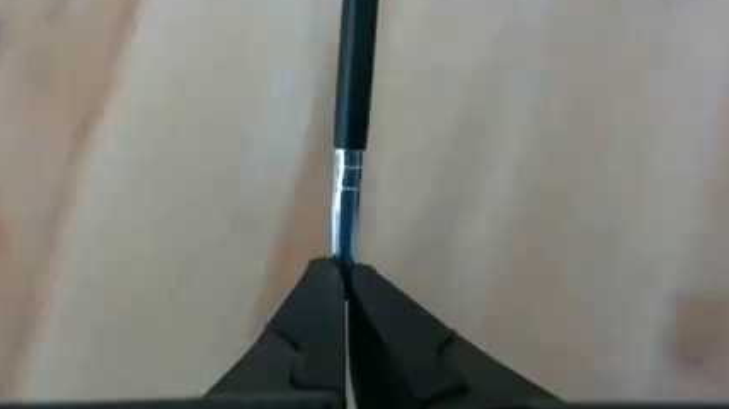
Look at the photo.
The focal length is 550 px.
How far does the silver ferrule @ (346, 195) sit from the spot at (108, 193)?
The 3D distance between the spot at (108, 193) and the silver ferrule @ (346, 195) comes to 5.1 centimeters.

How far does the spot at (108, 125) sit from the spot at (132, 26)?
The 3D distance between the spot at (132, 26) and the spot at (108, 125) comes to 2.2 centimeters.

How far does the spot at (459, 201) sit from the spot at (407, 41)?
The 3D distance between the spot at (407, 41) and the spot at (459, 201) comes to 3.7 centimeters.

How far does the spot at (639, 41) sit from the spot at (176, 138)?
The 3D distance between the spot at (176, 138) and the spot at (639, 41) comes to 10.8 centimeters.

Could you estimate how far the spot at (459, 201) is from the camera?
The distance from the camera to the spot at (459, 201) is 12.5 centimeters.

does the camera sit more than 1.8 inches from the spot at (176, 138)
yes

